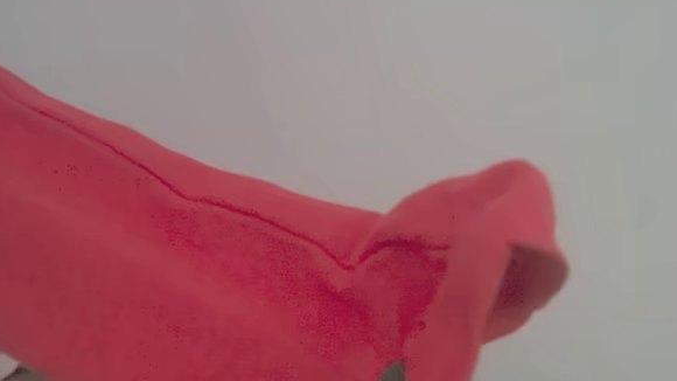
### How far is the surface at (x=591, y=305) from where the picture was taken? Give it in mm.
304 mm

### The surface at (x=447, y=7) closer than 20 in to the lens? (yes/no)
yes

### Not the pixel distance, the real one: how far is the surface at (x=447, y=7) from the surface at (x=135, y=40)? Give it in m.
0.185 m

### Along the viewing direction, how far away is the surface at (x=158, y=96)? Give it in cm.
34.9 cm

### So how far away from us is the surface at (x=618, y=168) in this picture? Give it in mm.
273 mm

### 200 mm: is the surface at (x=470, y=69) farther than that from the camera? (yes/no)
yes

